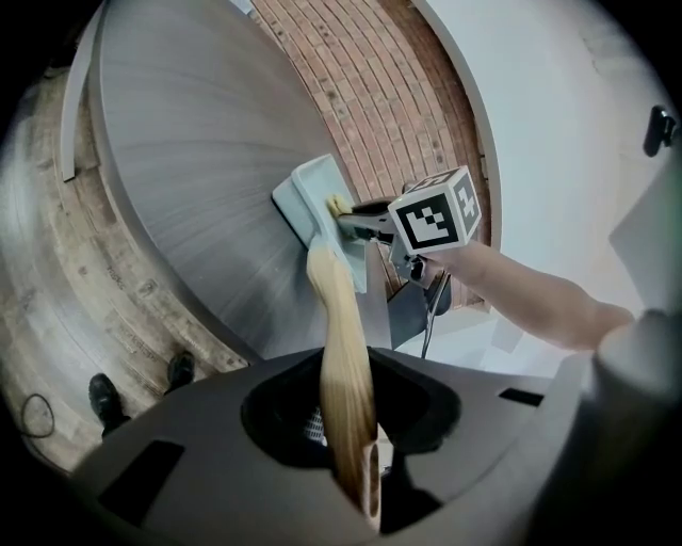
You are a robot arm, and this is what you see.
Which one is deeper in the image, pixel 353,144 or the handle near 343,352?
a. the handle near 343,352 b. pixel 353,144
b
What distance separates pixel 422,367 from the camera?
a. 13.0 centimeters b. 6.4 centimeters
b
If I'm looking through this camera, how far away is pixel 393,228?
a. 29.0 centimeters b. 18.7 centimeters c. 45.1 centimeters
b
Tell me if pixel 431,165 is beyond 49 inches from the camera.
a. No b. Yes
a
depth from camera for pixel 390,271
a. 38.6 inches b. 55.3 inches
a
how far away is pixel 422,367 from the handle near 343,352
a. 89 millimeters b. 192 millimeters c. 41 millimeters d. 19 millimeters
c
